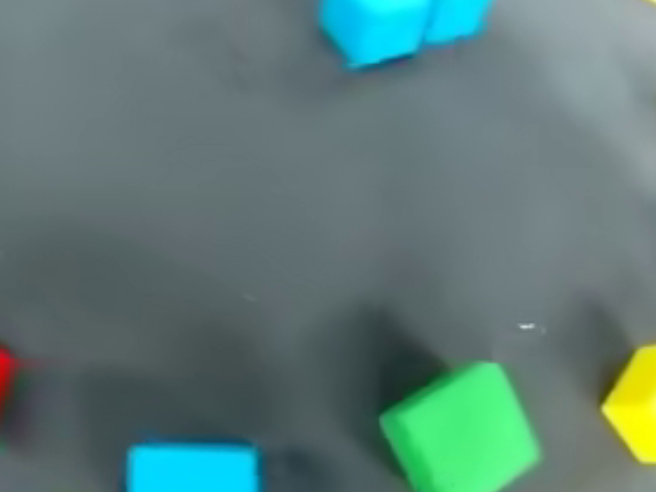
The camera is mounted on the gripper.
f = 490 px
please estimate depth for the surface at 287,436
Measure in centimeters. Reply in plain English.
The depth of the surface at 287,436 is 13 cm.
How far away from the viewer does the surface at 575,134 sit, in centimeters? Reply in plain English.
The surface at 575,134 appears at a camera distance of 19 cm.
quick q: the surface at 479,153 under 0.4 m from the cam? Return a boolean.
True
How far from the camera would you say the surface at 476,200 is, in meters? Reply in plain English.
In camera coordinates, the surface at 476,200 has a depth of 0.17 m.
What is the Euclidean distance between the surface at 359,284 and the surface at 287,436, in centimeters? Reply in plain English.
The Euclidean distance from the surface at 359,284 to the surface at 287,436 measures 5 cm.
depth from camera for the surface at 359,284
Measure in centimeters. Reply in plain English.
Looking through the camera, the surface at 359,284 is about 15 cm away.
